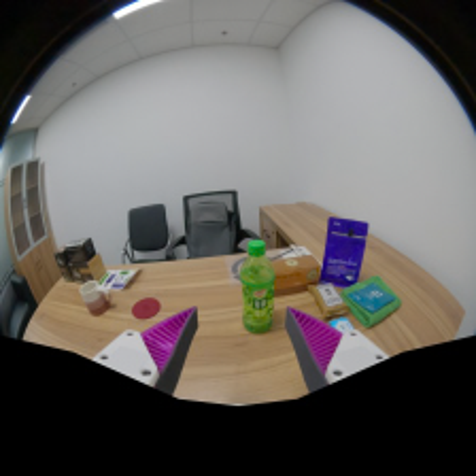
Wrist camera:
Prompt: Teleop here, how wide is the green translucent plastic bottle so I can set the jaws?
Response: Approx. 5.3 cm

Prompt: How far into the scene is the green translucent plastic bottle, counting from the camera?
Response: Approx. 30.8 cm

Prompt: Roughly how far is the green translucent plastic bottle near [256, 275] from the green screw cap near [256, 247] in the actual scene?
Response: Approx. 4.7 cm

